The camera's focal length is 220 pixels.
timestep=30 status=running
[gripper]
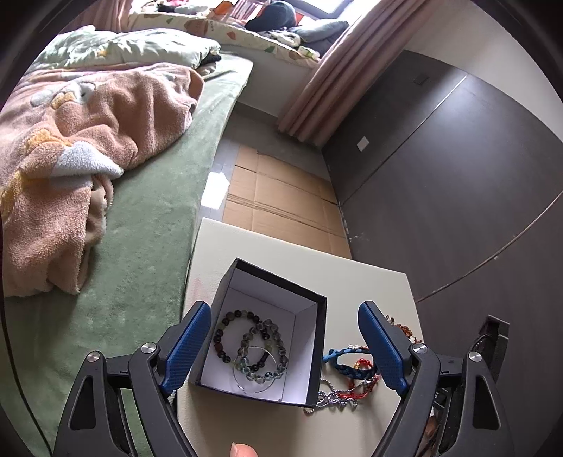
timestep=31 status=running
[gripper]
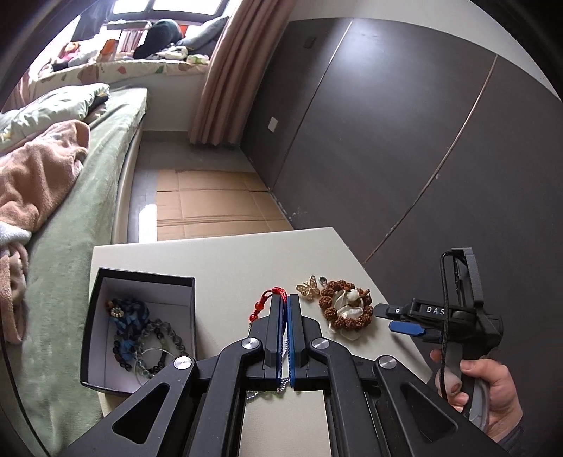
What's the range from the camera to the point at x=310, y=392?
It's 205 millimetres away.
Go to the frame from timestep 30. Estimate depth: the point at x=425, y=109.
Close to 774 millimetres.
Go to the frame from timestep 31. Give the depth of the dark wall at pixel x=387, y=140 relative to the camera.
Depth: 640 millimetres.
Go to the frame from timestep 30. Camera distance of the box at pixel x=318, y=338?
Close to 194 millimetres.
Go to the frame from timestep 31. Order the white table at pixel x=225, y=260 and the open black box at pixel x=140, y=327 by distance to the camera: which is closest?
That's the open black box.
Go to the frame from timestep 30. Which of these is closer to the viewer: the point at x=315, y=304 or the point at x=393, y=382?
Closer: the point at x=393, y=382
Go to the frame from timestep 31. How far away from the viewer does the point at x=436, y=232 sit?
Maybe 540 millimetres.
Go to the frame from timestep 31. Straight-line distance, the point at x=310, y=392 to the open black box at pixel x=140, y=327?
197 millimetres or so.
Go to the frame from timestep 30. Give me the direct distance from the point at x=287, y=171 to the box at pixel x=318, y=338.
It's about 1195 millimetres.
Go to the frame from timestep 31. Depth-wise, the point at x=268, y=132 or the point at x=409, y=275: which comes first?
The point at x=409, y=275 is nearer.
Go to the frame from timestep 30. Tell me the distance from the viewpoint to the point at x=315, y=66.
1098 millimetres.
